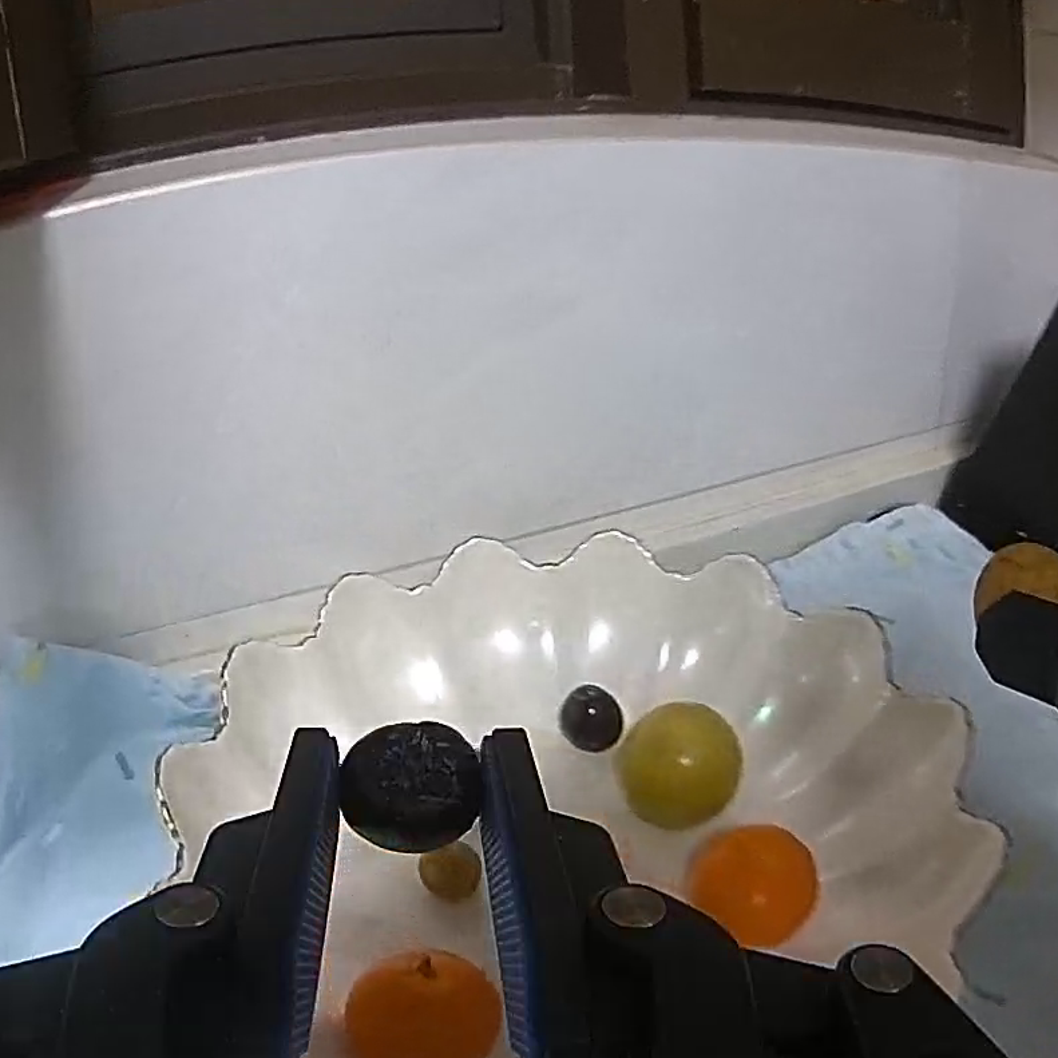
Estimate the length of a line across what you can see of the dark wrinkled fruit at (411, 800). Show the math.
Physical size ≈ 2.0 cm
Opposite edges: (411, 722), (411, 854)
Size in the image = 854 − 722 = 132 px
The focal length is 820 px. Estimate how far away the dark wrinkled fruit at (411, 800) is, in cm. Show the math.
Distance = focal length × physical size / size in the image = 820 × 2.0 / 132 = 12.4 cm
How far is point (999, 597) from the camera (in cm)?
13.3
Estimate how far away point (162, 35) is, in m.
0.367
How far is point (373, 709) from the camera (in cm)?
34.9
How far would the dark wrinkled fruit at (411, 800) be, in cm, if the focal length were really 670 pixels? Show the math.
Distance = focal length × physical size / size in the image = 670 × 2.0 / 132 = 10.2 cm
